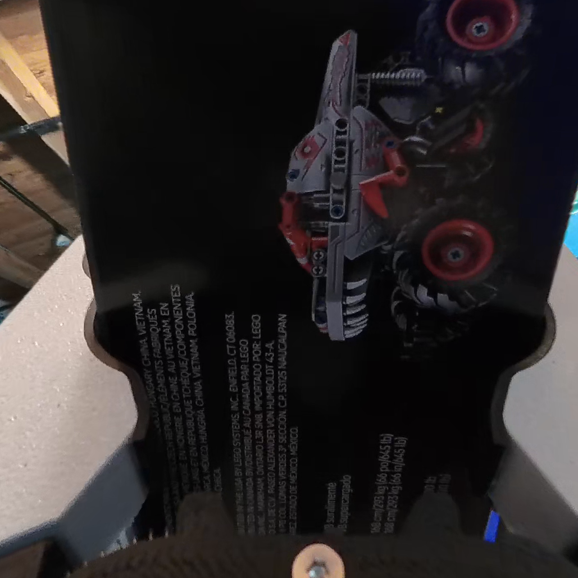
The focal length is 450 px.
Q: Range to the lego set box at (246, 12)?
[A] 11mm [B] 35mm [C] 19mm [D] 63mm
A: [D] 63mm
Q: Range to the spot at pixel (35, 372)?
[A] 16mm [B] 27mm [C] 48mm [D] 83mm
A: [D] 83mm
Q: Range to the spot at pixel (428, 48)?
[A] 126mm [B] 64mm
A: [B] 64mm
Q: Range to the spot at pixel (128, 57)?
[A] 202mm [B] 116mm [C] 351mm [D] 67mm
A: [D] 67mm
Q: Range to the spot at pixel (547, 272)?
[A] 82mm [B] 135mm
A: [A] 82mm
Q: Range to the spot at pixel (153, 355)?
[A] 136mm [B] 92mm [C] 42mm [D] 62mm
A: [B] 92mm
